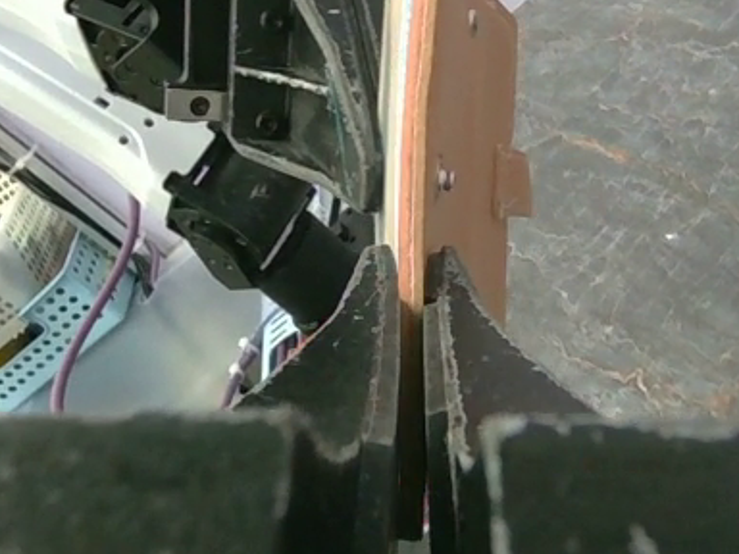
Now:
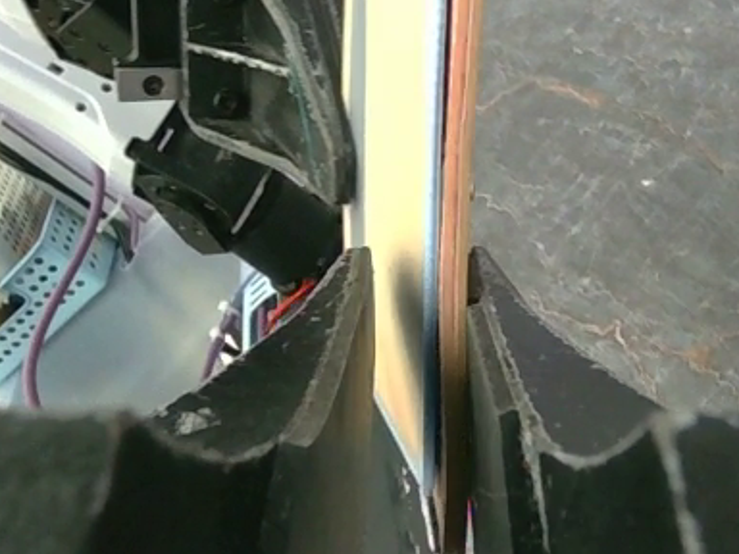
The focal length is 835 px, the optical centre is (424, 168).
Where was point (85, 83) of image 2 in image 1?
[130, 117]
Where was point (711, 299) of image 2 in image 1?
[733, 350]
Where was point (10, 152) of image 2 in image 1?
[40, 183]
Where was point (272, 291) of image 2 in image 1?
[293, 329]
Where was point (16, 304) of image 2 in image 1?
[34, 334]
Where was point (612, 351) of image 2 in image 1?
[634, 397]
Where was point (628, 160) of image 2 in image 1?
[652, 214]
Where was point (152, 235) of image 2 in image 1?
[173, 271]
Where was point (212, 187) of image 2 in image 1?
[245, 223]
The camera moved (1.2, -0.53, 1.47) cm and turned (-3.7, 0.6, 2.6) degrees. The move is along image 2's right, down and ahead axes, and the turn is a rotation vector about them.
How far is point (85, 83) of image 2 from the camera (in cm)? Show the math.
In image 1: (130, 117)
Lens distortion: small
Corrected for the turn = (130, 117) rotated by (3.7, -0.6, -2.6) degrees = (115, 76)
Disparity in x = 115 - 85 = 30 px
Pixels from centre = 115 - 424 = -309 px
Depth = (focal length * move right - pixels from centre * move ahead) / disparity = (835 * 1.2 - (-309) * 1.47) / 30 = (1002 - (-454.23)) / 30 = 1456.23 / 30 = 48.5 cm
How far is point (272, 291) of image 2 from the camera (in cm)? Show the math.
In image 1: (293, 329)
Lens distortion: small
Corrected for the turn = (293, 329) rotated by (3.7, -0.6, -2.6) degrees = (292, 280)
Disparity in x = 292 - 272 = 20 px
Pixels from centre = 292 - 424 = -132 px
Depth = (focal length * move right - pixels from centre * move ahead) / disparity = (835 * 1.2 - (-132) * 1.47) / 20 = (1002 - (-194.04)) / 20 = 1196.04 / 20 = 59.8 cm
